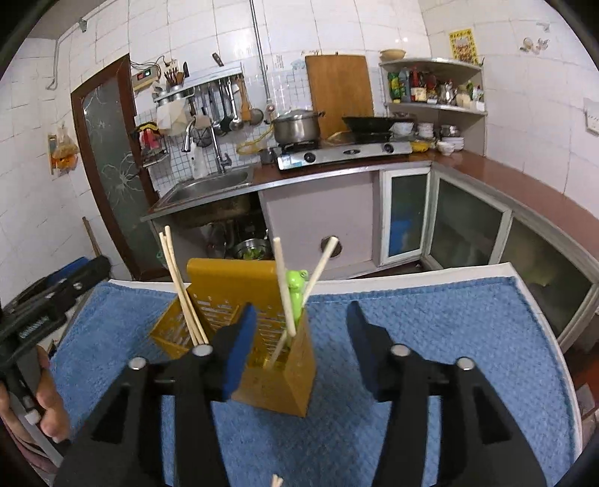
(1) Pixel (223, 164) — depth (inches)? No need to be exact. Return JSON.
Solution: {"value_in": 51}
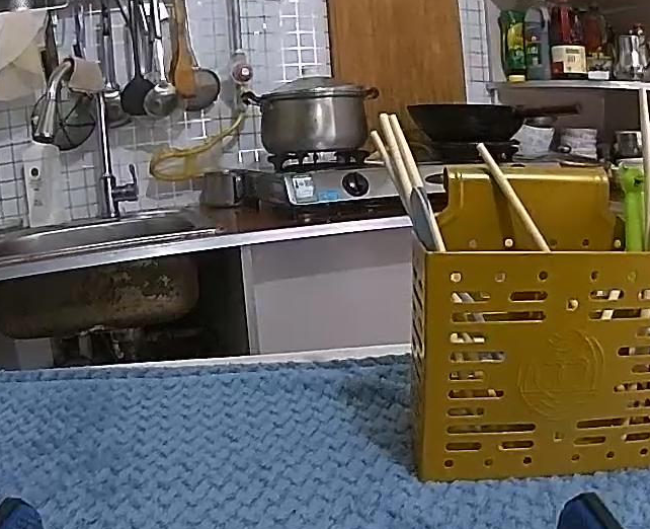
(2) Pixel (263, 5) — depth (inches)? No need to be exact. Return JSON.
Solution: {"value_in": 64}
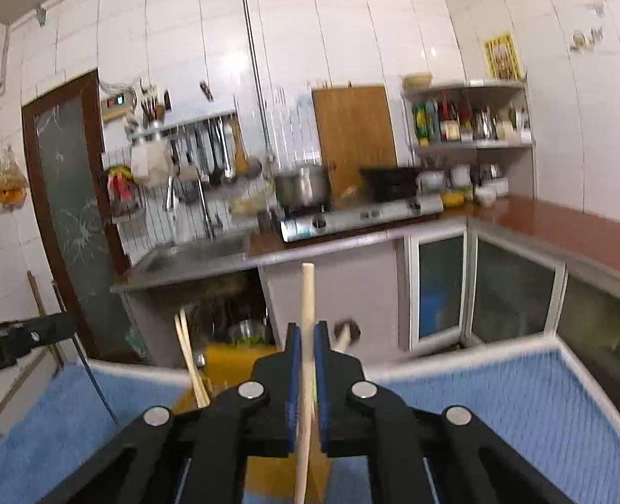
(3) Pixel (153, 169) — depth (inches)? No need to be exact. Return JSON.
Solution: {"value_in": 52}
